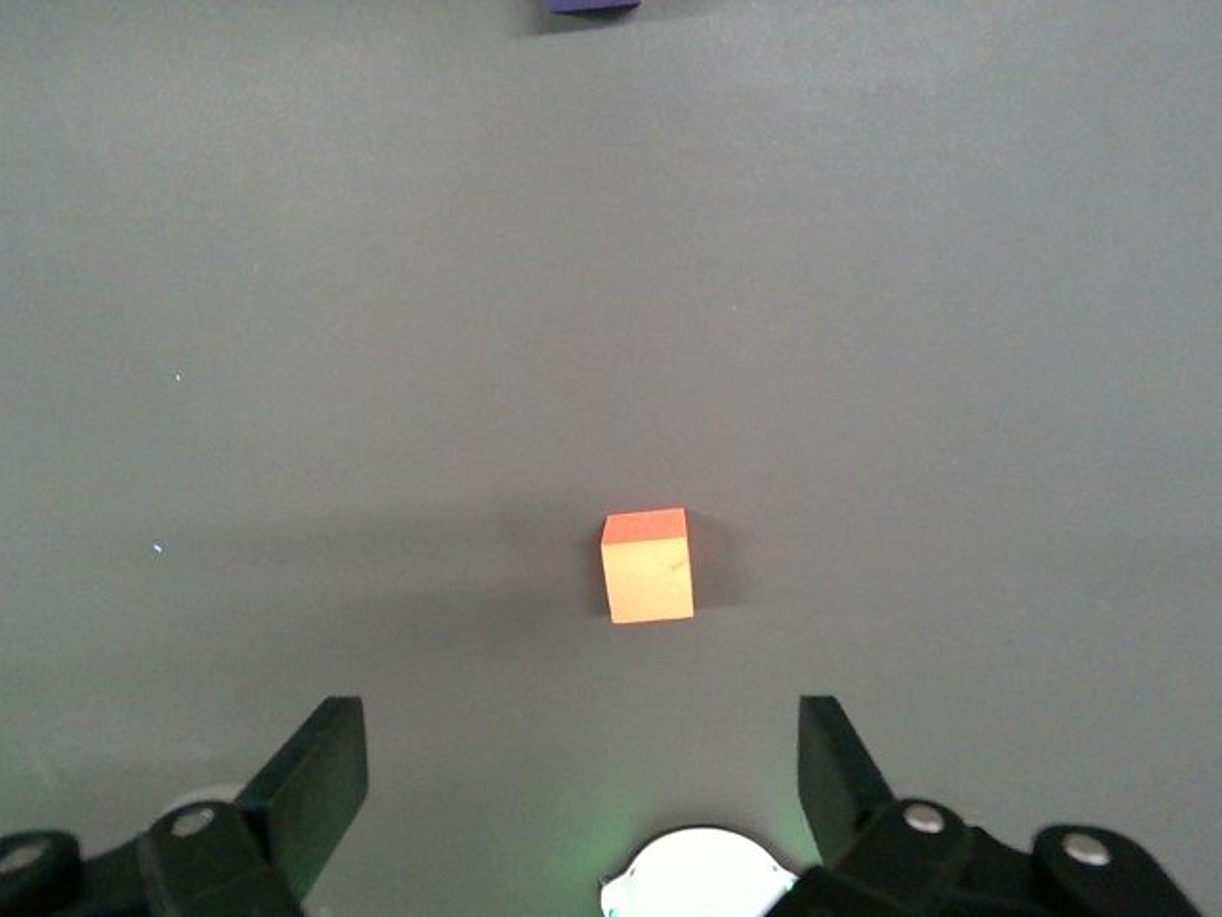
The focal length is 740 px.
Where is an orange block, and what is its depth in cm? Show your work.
Pixel: (648, 566)
Opposite edges: (641, 513), (651, 621)
Span in pixels = √((651 - 641)² + (621 - 513)²) = 108 px
Actual span ≈ 8.1 cm
Distance from the camera = focal length × actual span / span in pixels = 740 × 8.1 / 108 = 55.5 cm
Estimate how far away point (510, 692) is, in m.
0.628
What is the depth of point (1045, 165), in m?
0.489
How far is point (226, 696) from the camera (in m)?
0.649
